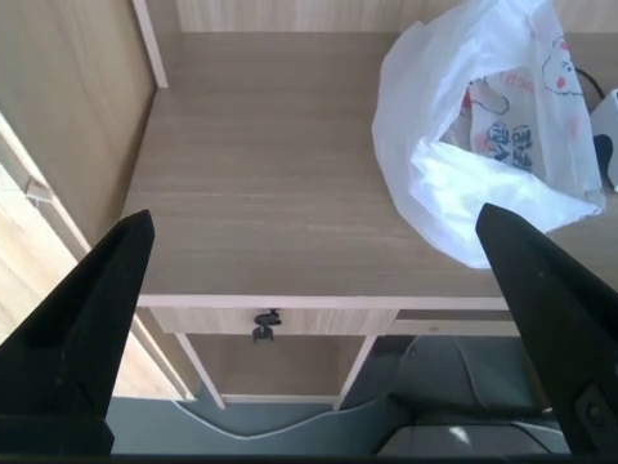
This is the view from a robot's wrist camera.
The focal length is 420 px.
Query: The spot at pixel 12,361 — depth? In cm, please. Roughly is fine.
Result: Its depth is about 7 cm.
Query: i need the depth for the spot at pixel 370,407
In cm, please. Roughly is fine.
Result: Somewhere near 105 cm.
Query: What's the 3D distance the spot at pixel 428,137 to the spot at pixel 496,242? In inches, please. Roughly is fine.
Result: About 10 in, straight-line.
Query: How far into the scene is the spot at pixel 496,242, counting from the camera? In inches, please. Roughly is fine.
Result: Roughly 5 in.
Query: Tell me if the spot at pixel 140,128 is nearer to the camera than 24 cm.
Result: nope
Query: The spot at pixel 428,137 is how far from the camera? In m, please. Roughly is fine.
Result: 0.36 m or so.
